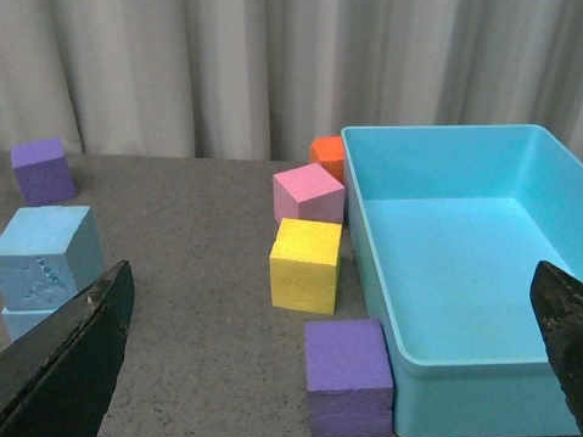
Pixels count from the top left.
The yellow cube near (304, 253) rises 63 mm from the work surface.
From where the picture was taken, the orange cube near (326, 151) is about 597 mm away.
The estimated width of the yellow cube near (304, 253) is 60 mm.
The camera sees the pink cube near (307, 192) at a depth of 515 mm.
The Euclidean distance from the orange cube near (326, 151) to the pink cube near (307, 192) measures 98 mm.
